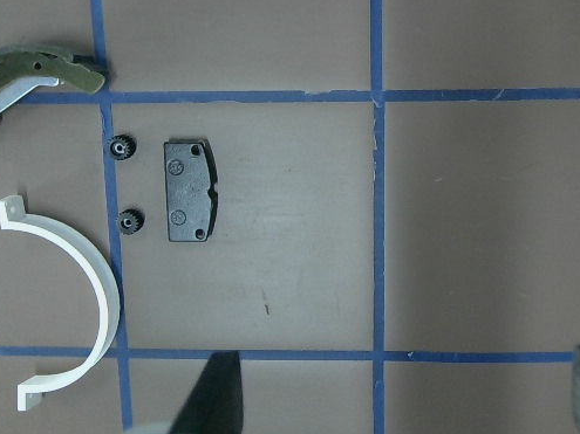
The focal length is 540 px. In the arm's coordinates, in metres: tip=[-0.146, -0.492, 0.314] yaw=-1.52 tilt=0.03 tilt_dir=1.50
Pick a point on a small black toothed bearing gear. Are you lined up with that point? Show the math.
Small black toothed bearing gear: pixel (131, 217)
Going straight down, the gripper lands at: (387, 190)
Gap right in the image ≈ -0.227 m
Gap up in the image ≈ -0.019 m
Image right, in the arm's axes = (cos(yaw), sin(yaw)) = (cos(-1.52), sin(-1.52)) = (0.051, -0.999)
Image up, in the arm's axes = (-sin(yaw), cos(yaw)) = (0.999, 0.051)
Move = gap right × image right + gap up × image up = -0.227 × (0.051, -0.999) + (-0.019) × (0.999, 0.051) = (-0.031, 0.226) m
New position = tip + move = (-0.146, -0.492) + (-0.031, 0.226) = (-0.177, -0.266) m
Length of the move = √((-0.031)² + 0.226²) = 0.228 m
Lined up (within 0.02 m)? 0.228 ≥ 0.02, so no
